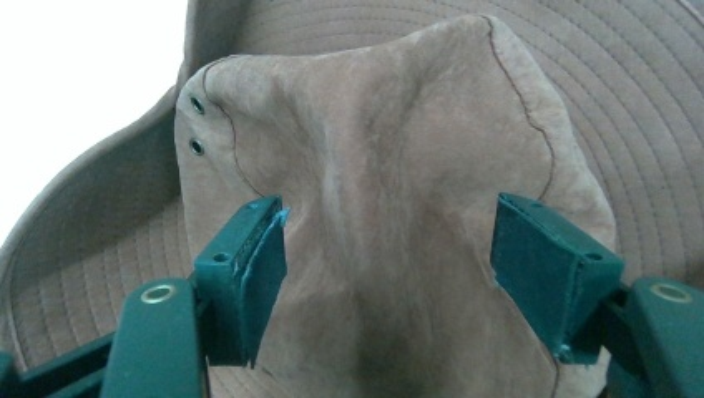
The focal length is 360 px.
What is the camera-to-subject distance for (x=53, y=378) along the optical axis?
6.1 cm

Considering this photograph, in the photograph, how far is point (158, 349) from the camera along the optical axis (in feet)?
0.177

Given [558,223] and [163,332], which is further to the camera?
[558,223]

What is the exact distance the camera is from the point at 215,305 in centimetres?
7.1

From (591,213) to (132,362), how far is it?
0.449 ft

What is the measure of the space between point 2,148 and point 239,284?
28.5cm

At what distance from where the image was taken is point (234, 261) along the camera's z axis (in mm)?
72

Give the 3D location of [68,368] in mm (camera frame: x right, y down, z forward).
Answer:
(-49, 29, 62)

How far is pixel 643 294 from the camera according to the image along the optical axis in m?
0.064

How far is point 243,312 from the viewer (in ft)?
0.238

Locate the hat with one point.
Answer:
[374,191]

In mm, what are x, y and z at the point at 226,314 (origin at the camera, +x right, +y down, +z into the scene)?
(-25, 23, 71)

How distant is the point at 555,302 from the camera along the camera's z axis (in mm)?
77

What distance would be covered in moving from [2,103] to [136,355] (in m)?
0.307

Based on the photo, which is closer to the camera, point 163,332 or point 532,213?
point 163,332

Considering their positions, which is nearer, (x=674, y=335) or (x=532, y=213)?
(x=674, y=335)

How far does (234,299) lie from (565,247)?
0.223 ft

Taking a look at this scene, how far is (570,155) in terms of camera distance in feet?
0.383
